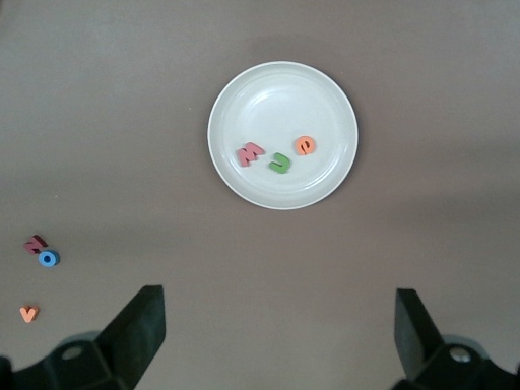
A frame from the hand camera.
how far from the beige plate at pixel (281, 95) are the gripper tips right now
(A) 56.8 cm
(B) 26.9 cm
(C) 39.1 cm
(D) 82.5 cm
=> C
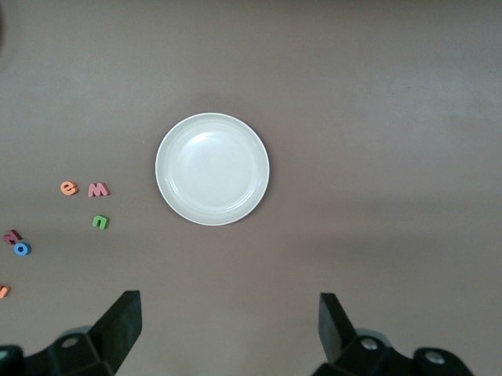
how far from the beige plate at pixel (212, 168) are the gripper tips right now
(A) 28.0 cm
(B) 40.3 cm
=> B
